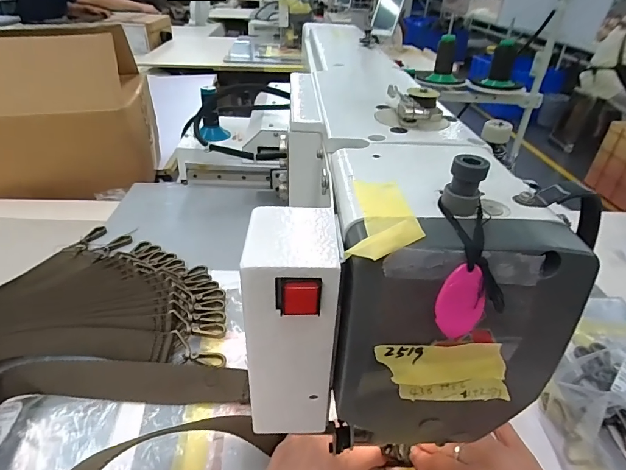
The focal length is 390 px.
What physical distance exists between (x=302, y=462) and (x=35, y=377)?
0.256m

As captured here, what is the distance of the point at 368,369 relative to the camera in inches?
7.40

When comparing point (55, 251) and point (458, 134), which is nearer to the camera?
point (458, 134)

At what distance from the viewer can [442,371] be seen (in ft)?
0.620

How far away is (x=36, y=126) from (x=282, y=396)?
712 mm

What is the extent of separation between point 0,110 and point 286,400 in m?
0.741

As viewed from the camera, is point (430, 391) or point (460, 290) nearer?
point (460, 290)

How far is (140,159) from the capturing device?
2.462ft

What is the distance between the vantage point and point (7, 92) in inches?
25.71

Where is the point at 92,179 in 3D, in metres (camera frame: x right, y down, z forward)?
(-0.409, -0.102, 0.724)

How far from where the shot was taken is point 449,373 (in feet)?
0.624

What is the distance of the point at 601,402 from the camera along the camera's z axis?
32.3cm

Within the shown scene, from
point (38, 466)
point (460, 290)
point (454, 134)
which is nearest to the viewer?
point (460, 290)

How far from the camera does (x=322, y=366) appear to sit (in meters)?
0.200

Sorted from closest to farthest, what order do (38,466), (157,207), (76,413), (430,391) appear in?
(430,391), (38,466), (76,413), (157,207)

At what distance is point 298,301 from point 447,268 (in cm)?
6.5

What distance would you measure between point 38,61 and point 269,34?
6.114ft

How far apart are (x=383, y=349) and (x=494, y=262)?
6.2cm

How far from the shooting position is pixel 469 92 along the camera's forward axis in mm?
905

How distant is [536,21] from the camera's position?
845 millimetres

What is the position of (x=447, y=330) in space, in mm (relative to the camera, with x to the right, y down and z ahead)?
(59, 42, 171)

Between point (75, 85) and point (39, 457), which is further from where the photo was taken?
point (75, 85)

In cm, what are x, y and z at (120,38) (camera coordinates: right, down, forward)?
(-39.2, -40.2, 79.5)
